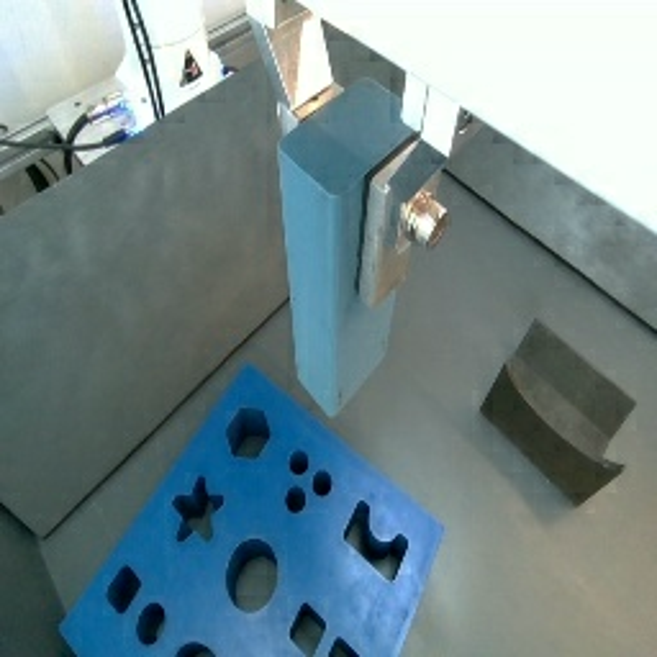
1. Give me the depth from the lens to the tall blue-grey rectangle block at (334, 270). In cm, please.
13.8 cm.
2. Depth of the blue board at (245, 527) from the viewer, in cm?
34.8 cm.
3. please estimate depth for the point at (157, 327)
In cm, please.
43.4 cm.
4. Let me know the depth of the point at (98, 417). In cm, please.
40.4 cm.
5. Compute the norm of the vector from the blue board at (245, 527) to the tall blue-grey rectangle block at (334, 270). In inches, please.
10.4 in.
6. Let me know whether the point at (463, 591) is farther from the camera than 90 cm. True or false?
False.
